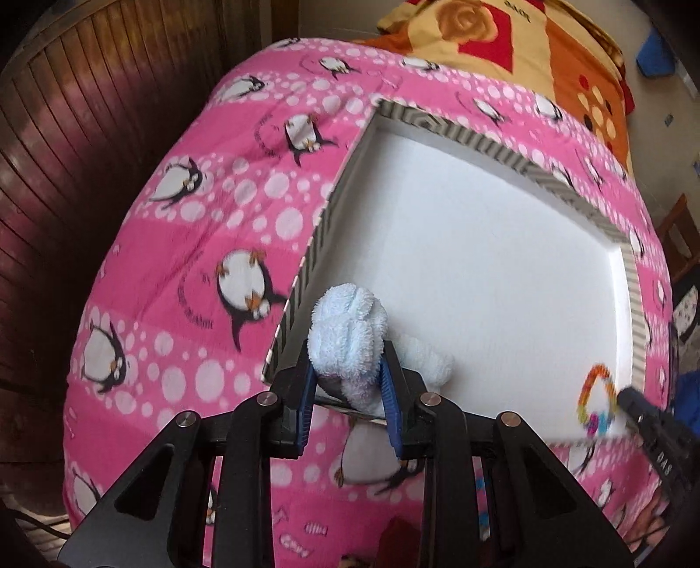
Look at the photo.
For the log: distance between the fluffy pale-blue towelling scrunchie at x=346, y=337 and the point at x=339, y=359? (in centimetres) 1 cm
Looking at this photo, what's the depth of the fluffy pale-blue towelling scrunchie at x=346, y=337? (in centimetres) 10 cm
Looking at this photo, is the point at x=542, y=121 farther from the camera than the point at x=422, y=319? Yes
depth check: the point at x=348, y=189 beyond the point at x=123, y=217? No
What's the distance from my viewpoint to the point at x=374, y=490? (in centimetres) 12 cm
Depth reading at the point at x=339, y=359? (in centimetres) 10 cm
